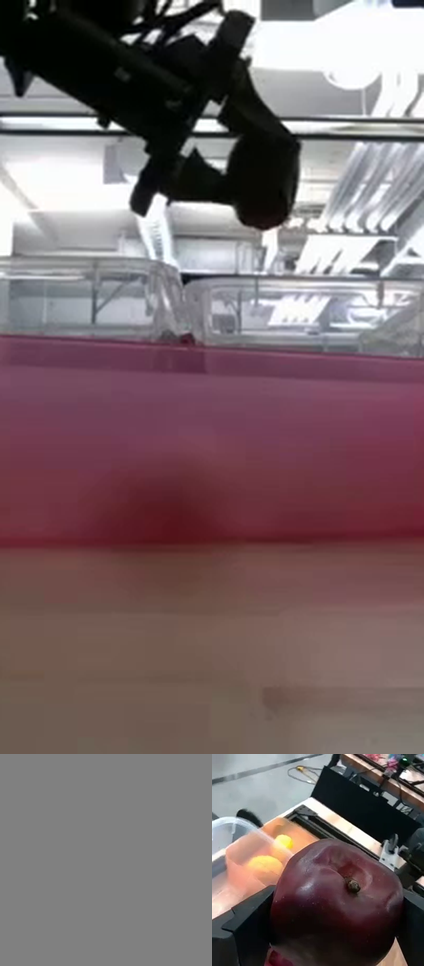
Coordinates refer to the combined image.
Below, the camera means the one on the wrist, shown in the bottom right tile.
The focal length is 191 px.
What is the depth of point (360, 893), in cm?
8.0
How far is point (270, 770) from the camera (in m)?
2.540
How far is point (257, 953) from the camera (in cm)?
8.2
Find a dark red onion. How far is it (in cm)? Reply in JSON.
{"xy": [336, 902], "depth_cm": 7.5}
